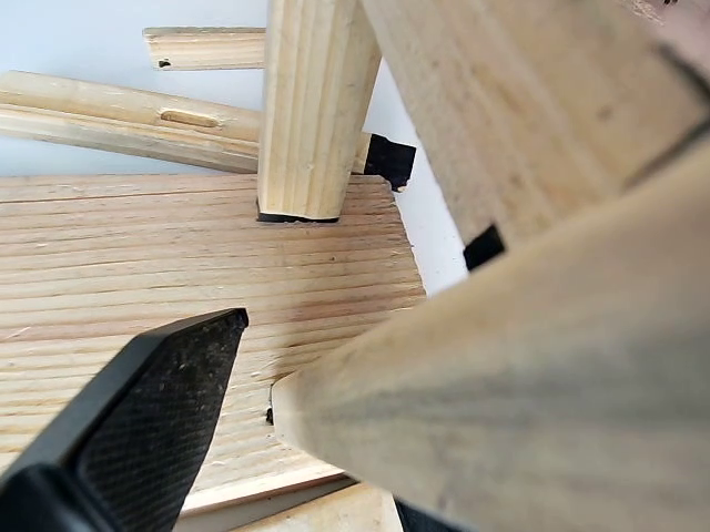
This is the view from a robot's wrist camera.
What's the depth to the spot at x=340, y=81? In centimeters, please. Its depth is about 11 centimetres.
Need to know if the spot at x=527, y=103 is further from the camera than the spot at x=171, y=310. nope
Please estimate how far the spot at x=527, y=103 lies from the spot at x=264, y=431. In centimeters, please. Best guess: 11 centimetres.
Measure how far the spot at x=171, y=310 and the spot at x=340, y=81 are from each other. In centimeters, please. About 10 centimetres apart.
